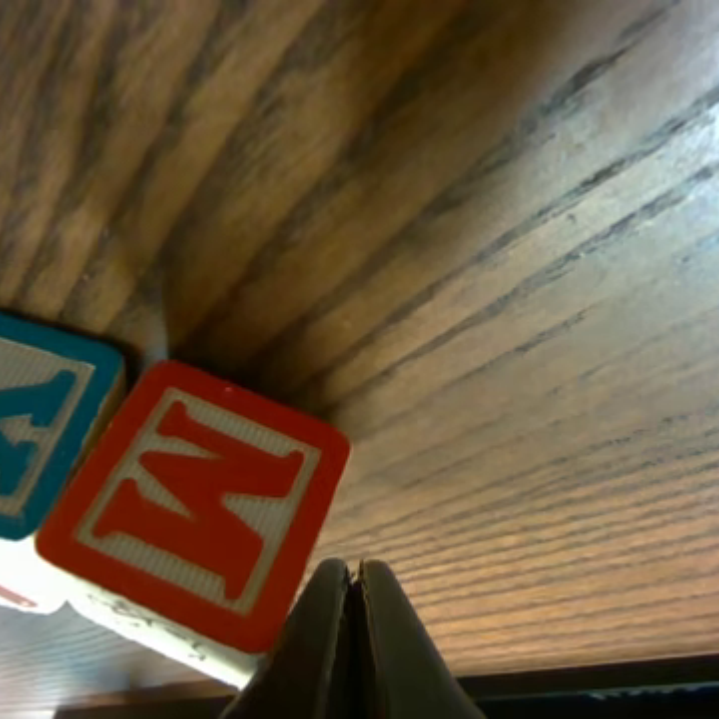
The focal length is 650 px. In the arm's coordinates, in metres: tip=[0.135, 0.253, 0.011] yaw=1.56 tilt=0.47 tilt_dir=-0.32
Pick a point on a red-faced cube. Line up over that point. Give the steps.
Red-faced cube: at (186, 516)
Spot straight below the gripper: (366, 468)
Error right in the picture ~ -0.020 m
Error up in the picture ~ 0.021 m (as if seen from straight overhead; perspective puts the point's pixel below the landing spot)
Picture right, in the arm's axes = (cos(yaw), sin(yaw)) = (cos(1.56), sin(1.56)) = (0.011, 1.000)
Picture up, in the arm's axes = (-sin(yaw), cos(yaw)) = (-1.000, 0.011)
Move = error right * picture right + error up * picture up = -0.020 * (0.011, 1.000) + 0.021 * (-1.000, 0.011) = (-0.021, -0.020) m
Target = tip + move = (0.135, 0.253) + (-0.021, -0.020) = (0.114, 0.233) m
Length of the move = sqrt((-0.021)**2 + (-0.020)**2) = 0.029 m
Lined up to begin with (within 0.02 m)? 0.029 >= 0.02, so no
